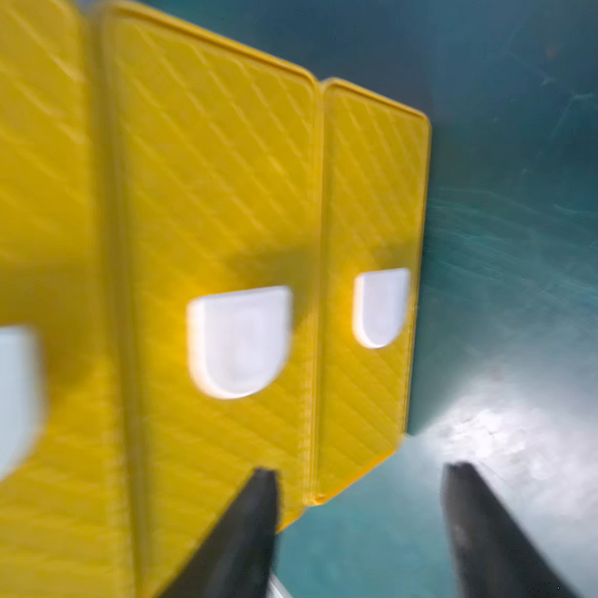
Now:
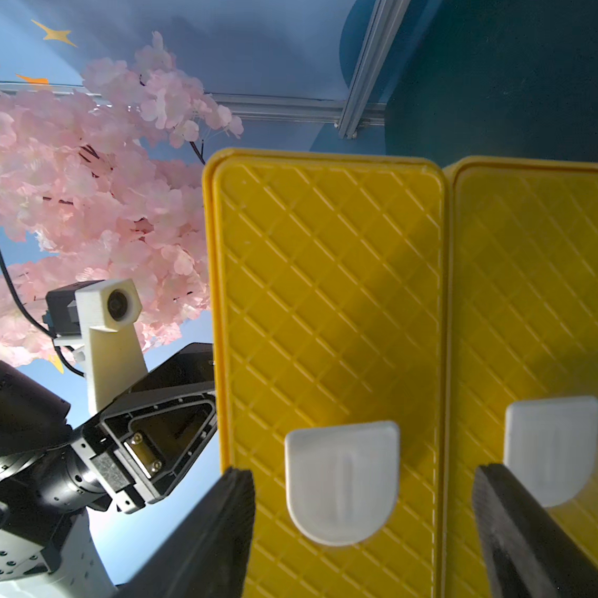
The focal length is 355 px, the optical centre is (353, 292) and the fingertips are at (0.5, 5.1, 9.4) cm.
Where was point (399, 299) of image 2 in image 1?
[14, 168]
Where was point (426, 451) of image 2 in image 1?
[86, 366]
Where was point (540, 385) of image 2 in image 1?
[237, 281]
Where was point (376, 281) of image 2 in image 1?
out of view
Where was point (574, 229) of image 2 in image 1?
[259, 123]
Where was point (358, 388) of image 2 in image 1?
out of view
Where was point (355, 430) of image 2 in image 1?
out of view
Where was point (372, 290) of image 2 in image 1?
out of view
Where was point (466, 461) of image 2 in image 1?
[151, 371]
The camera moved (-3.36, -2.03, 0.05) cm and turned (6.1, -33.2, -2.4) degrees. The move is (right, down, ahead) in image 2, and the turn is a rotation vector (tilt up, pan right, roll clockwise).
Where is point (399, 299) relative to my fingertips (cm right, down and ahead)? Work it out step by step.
In image 1: (14, 168)
Lens distortion: small
Without the rotation = (14, 168) rotated by (-6.1, 33.2, 2.4) degrees = (294, 230)
Parallax in x = 294 − 399 = -105 px
Pixels from centre = 294 − 353 = -59 px
Depth = (focal length × move right − pixels from centre × move ahead) / parallax = (355 × (-3.36) − (-59) × 0.05) / (-105) = (-1192.8 − (-2.95)) / (-105) = -1189.85 / (-105) = 11.3 cm
Right of the camera = (x − centre x) × depth / focal length = (399 − 353) × 11.3 / 355 = 1.5 cm
Down from the camera = (y − centre y) × depth / focal length = (299 − 292) × 11.3 / 355 = 0.2 cm
From the fingertips = (right, down, depth) − fingertips = (1.5, 0.2, 11.3) − (0.5, 5.1, 9.4) = (1.0, -4.9, 1.9) cm
Between the fingers? no
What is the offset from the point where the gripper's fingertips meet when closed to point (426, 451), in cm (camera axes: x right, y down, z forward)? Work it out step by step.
In image 1: (86, 366)
Lens distortion: small
Without the rotation = (86, 366) rotated by (-6.1, 33.2, 2.4) degrees = (324, 382)
Parallax in x = 324 − 426 = -102 px
Pixels from centre = 324 − 353 = -29 px
Depth = (focal length × move right − pixels from centre × move ahead) / parallax = (355 × (-3.36) − (-29) × 0.05) / (-102) = (-1192.8 − (-1.45)) / (-102) = -1191.35 / (-102) = 11.7 cm
Right of the camera ≈ 2.4 cm
Down from the camera ≈ 4.9 cm
From the fingertips = (right, down, depth) − fingertips = (2.4, 4.9, 11.7) − (0.5, 5.1, 9.4) = (1.9, -0.2, 2.3) cm
Between the fingers? no
